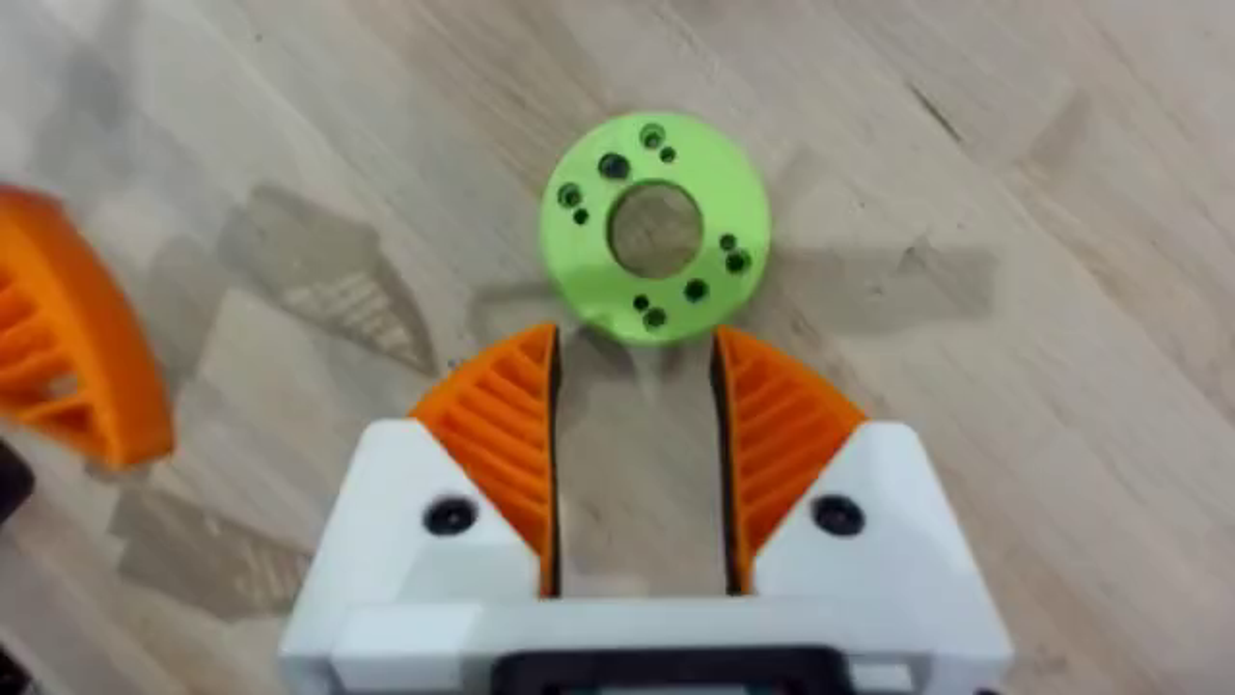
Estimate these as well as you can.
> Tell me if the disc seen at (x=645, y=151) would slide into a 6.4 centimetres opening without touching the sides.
no
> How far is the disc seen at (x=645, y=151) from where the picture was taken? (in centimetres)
26.7 centimetres
